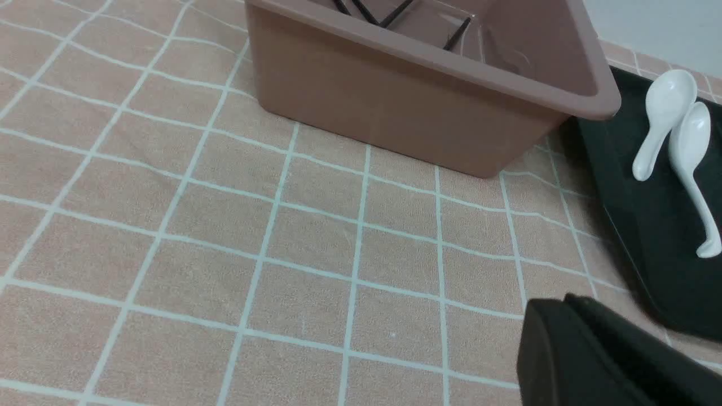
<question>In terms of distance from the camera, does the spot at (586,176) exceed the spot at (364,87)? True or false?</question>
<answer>True</answer>
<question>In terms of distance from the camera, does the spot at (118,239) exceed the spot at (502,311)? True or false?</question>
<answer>False</answer>
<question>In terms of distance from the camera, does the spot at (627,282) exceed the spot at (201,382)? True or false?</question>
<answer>True</answer>
